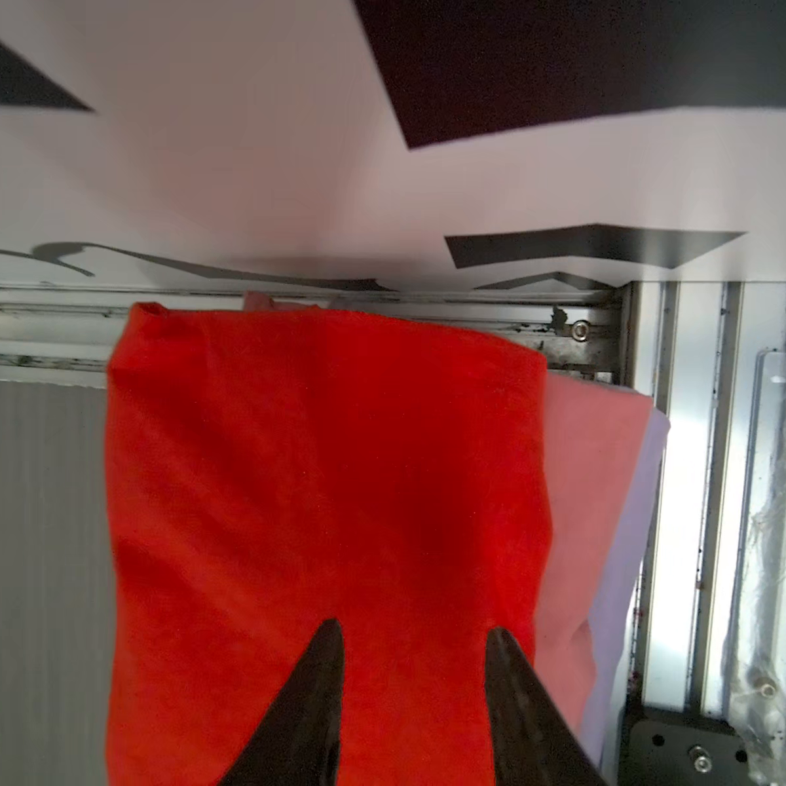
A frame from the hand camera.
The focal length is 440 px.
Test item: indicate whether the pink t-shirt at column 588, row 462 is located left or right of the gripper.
Right!

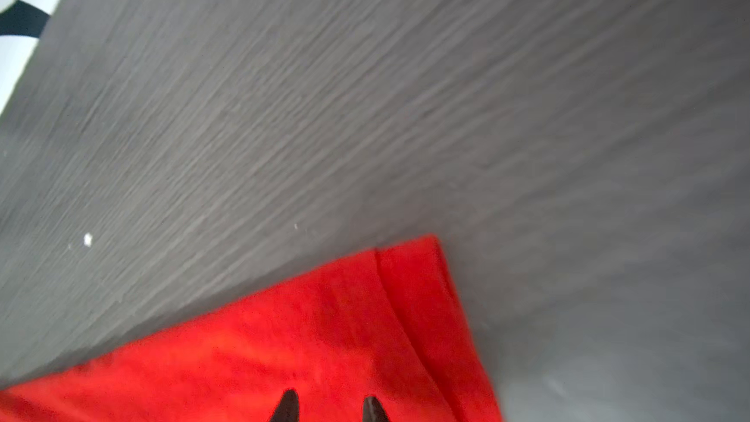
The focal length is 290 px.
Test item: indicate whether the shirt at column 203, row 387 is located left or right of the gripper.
Left!

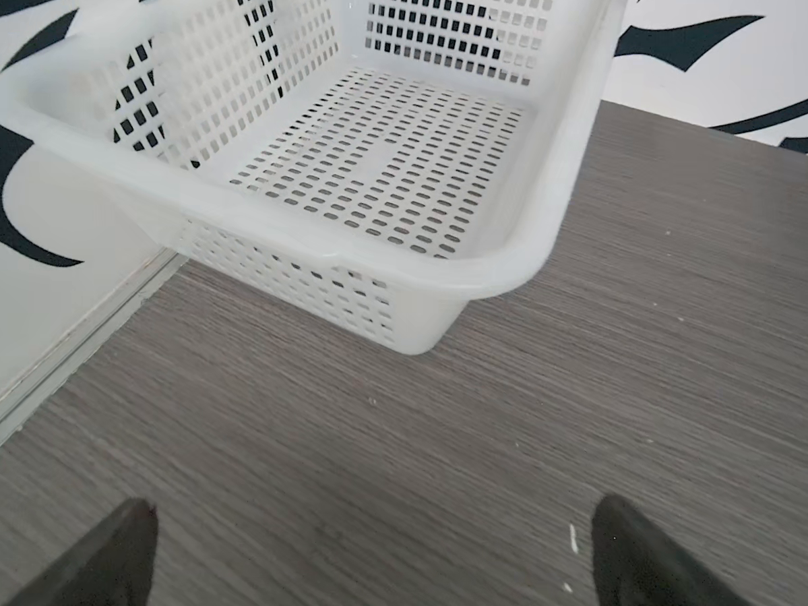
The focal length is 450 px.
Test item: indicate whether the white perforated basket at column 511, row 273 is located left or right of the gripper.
Right!

